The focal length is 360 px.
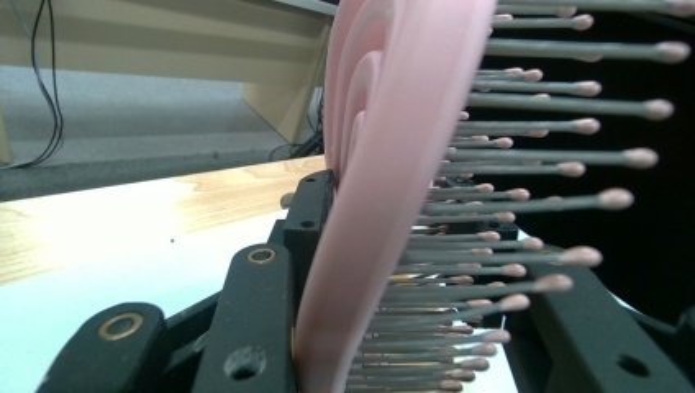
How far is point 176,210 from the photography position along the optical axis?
321 millimetres

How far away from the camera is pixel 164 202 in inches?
12.84

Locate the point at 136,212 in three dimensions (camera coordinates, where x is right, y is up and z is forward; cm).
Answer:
(-18.1, -1.3, 30.5)

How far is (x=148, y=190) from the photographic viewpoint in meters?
0.332

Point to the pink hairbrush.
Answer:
(386, 164)

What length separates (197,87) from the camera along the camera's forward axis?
6.884 ft

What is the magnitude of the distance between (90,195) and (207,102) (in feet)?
6.097

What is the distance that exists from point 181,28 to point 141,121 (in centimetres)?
57.2

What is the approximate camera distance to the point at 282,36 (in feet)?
5.035

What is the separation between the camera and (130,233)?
11.10 inches

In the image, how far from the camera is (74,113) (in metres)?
1.511

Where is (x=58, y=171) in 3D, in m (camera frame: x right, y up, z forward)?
(-1.006, 0.089, 1.227)

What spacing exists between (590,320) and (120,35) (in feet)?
4.787

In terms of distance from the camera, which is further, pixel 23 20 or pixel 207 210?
pixel 23 20

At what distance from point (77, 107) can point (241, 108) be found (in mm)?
774

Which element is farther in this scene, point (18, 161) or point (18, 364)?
point (18, 161)

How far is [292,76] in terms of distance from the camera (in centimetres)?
169.7

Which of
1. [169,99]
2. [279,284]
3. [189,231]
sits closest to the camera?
[279,284]
